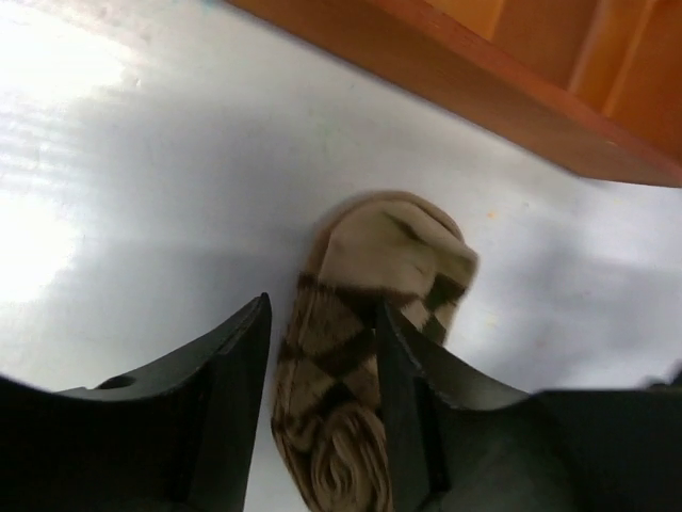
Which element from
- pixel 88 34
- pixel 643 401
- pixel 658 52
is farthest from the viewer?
pixel 658 52

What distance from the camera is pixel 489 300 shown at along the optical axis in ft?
0.700

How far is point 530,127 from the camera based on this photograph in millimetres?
160

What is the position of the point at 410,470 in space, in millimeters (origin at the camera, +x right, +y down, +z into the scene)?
(14, 40, 79)

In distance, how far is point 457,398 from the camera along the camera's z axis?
0.066 metres

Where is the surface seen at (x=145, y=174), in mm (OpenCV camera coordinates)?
(-62, -27, 133)

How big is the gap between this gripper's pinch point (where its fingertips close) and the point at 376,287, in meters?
0.023

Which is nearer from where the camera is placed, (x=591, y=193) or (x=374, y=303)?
(x=374, y=303)

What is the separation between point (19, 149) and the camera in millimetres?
117

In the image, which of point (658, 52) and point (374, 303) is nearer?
point (374, 303)

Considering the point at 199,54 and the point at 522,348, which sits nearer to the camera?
the point at 199,54

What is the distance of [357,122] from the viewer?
0.515ft

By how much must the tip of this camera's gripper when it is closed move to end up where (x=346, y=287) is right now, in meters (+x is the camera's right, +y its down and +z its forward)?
(0.009, -0.007, 0.008)

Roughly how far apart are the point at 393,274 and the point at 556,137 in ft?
0.271

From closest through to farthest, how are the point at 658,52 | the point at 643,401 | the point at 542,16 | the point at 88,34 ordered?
the point at 643,401 < the point at 88,34 < the point at 542,16 < the point at 658,52

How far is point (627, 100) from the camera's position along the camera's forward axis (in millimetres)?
197

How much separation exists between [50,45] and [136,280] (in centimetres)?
7.2

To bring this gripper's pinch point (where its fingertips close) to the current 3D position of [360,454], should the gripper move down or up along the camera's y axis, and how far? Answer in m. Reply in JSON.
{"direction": "down", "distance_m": 0.062}

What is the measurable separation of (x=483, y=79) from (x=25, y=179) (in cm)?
13.9

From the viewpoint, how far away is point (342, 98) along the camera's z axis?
15.2 cm

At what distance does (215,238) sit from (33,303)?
5.9cm

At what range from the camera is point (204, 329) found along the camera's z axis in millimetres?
155

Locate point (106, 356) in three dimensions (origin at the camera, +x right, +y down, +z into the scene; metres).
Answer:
(-0.081, 0.034, 0.143)

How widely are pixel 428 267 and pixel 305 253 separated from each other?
0.160 feet

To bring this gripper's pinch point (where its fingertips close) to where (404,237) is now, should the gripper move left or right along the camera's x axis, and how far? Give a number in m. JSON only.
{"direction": "right", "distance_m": 0.031}

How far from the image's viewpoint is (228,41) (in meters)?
0.131
